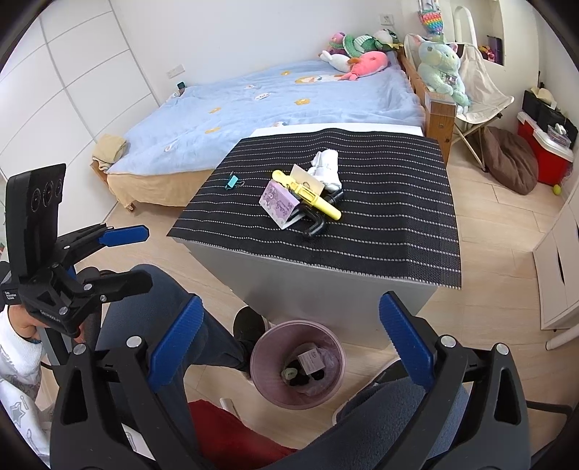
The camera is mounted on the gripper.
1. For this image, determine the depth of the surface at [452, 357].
0.053 meters
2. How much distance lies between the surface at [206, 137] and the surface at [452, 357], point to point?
0.866 meters
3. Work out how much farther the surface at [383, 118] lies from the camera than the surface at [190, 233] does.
0.111 meters
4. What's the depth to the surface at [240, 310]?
0.723 meters
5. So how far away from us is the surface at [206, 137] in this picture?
0.730 meters
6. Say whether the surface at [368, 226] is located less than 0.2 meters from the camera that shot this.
No
